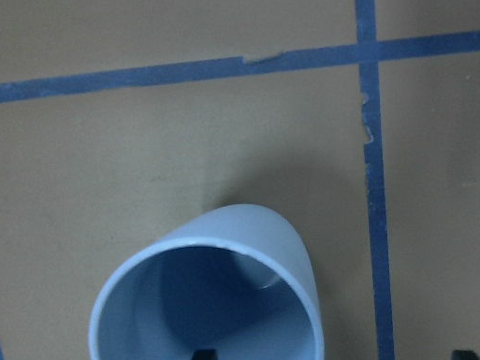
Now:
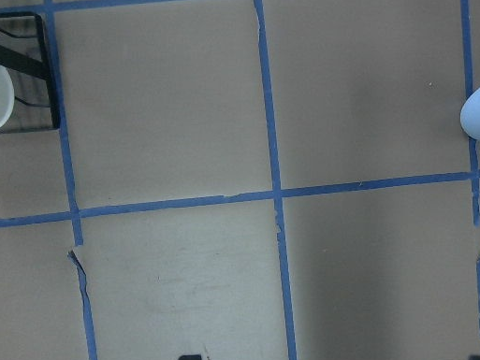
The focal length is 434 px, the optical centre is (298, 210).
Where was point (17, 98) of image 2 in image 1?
out of view
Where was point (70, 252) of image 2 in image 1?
out of view
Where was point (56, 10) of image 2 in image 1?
out of view
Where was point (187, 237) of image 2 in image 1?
[167, 154]
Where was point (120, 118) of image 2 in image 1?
out of view
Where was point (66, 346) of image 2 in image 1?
out of view
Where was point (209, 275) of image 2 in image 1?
hidden
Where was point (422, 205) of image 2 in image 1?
out of view
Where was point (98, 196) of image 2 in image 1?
out of view
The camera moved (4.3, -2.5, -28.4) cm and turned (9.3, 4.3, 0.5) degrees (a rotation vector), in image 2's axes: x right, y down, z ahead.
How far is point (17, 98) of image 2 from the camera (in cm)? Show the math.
Same point in image 1: out of view, so can't triangulate
Depth by eye ≈ 48.9 cm
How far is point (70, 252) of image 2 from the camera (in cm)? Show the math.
Same point in image 1: out of view, so can't triangulate
Depth by eye ≈ 51.2 cm
